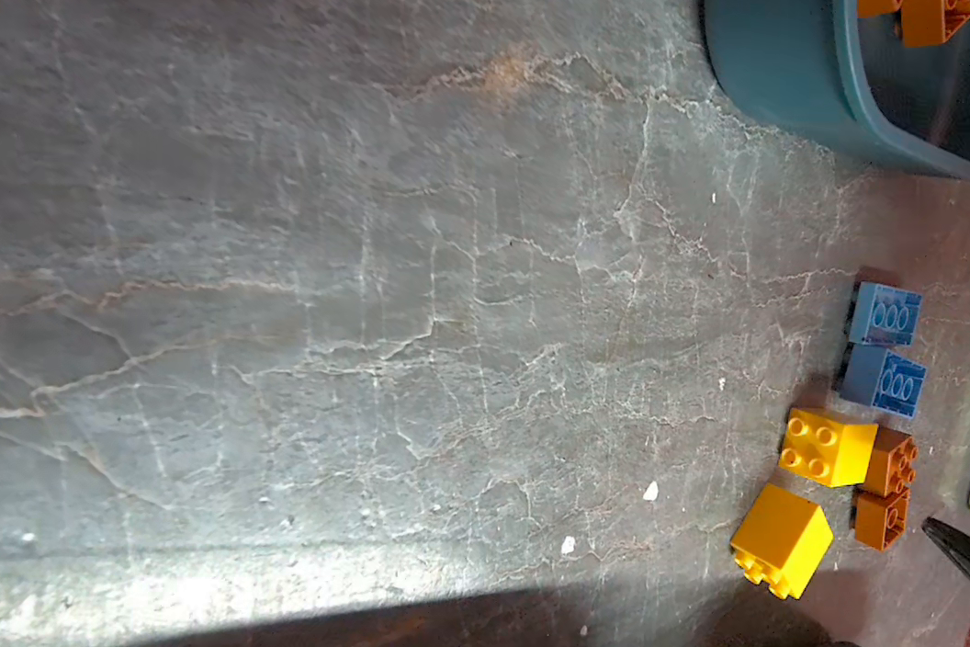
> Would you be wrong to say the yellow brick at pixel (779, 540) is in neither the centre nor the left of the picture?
no
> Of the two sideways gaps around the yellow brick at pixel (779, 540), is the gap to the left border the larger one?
yes
